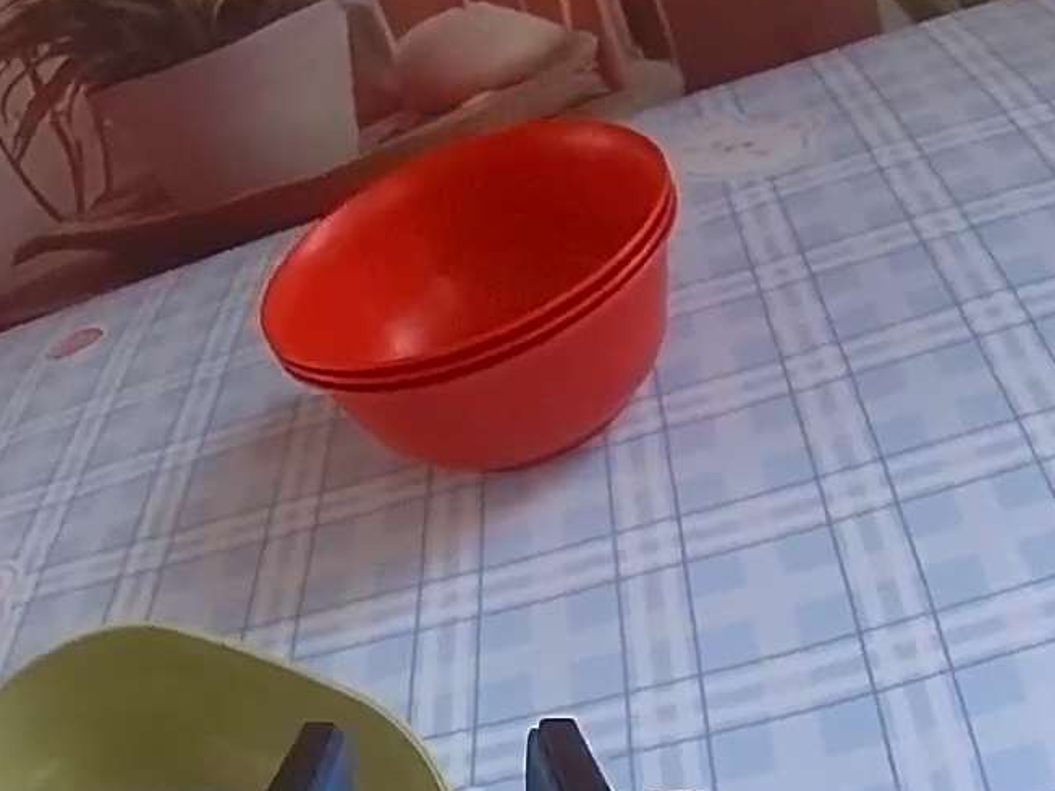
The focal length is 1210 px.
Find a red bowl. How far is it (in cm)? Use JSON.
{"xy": [474, 249], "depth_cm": 37.3}
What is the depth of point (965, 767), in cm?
21.1
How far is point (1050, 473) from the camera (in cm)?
25.5
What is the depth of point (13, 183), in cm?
64.6
